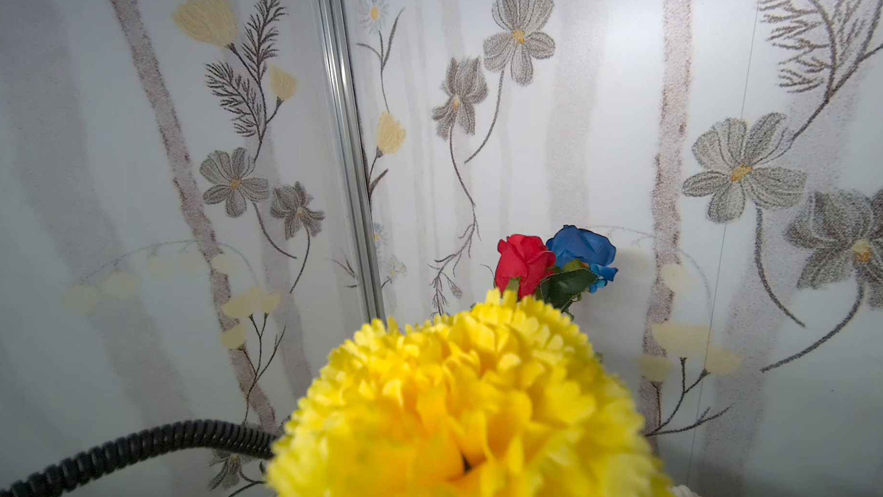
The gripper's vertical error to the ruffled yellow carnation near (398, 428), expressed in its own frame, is 1.9 centimeters up.
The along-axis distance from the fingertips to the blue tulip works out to 20.5 centimeters.
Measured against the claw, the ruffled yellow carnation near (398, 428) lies left.
